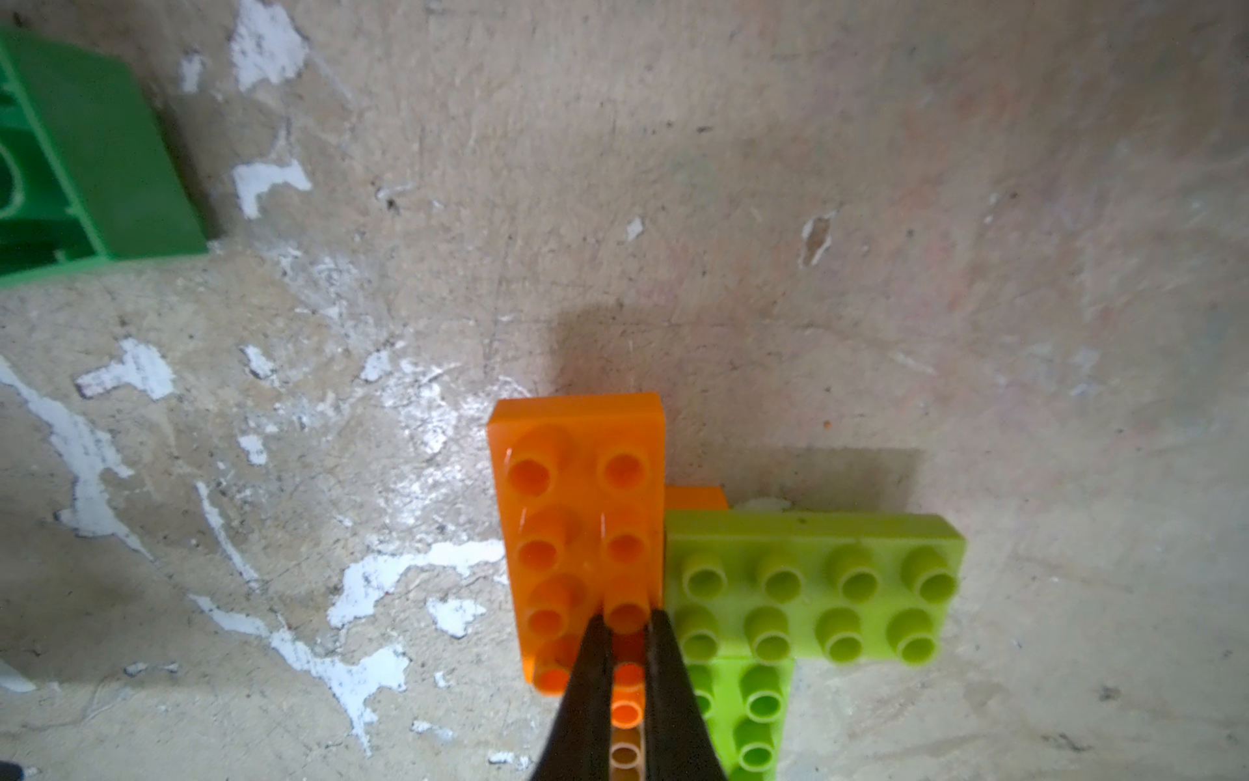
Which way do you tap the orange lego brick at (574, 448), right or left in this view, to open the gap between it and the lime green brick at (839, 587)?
left
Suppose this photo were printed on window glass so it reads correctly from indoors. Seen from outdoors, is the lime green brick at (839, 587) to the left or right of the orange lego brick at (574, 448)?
left
